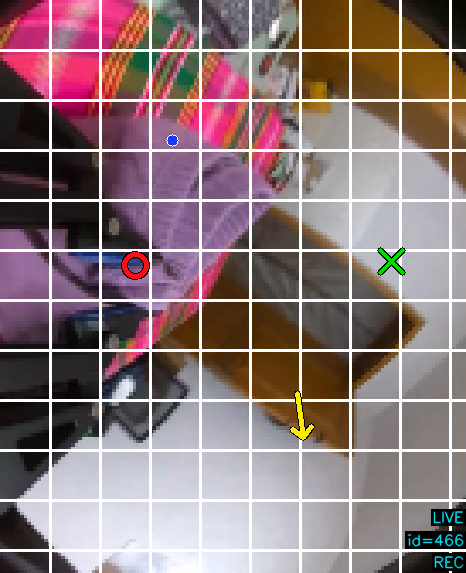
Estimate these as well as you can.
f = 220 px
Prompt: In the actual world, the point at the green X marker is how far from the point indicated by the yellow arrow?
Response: 53.1 inches

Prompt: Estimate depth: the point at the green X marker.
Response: 43.3 inches

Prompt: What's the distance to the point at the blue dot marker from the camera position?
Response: 4.2 inches

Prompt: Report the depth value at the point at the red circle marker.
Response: 3.8 inches

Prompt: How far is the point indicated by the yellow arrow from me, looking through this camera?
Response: 46.9 inches

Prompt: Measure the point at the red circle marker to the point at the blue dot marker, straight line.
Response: 3.1 inches

